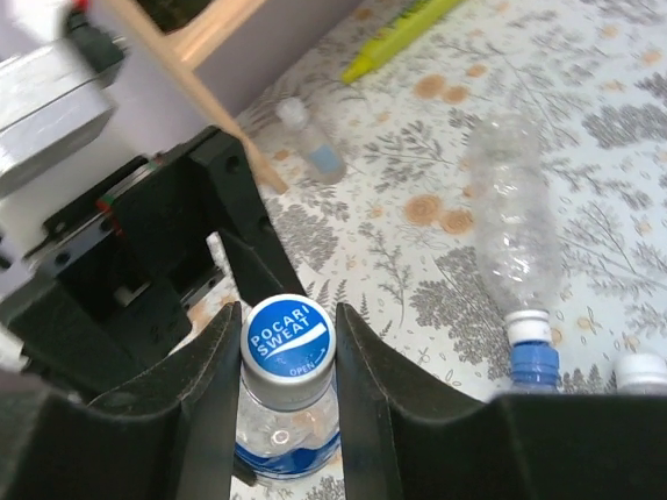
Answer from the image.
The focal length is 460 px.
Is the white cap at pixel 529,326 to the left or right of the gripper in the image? Right.
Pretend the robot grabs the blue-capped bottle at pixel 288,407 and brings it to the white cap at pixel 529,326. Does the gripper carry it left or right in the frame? Right.
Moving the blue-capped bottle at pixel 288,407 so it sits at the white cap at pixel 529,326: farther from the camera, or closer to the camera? Farther.
